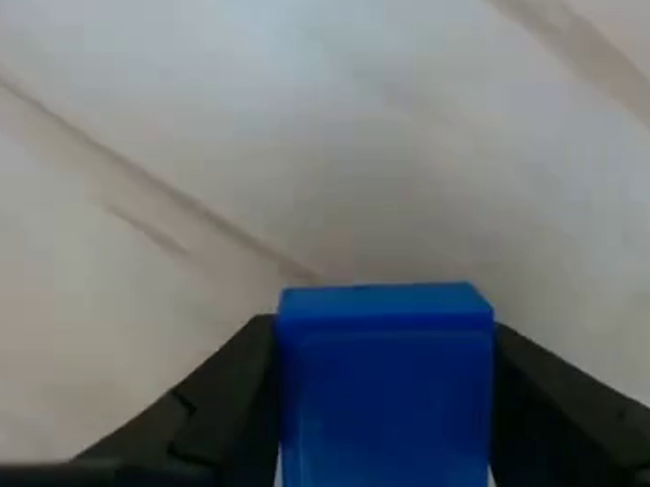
**Question:** distance from camera to the spot at (576, 38) in inches? Number only.
**Answer:** 4.1

**Question:** distance from camera to the small blue rectangular block near (383, 417) in inches? Number only.
**Answer:** 3.5

**Question:** distance from camera to the spot at (387, 254) in inches? Number only.
**Answer:** 4.4

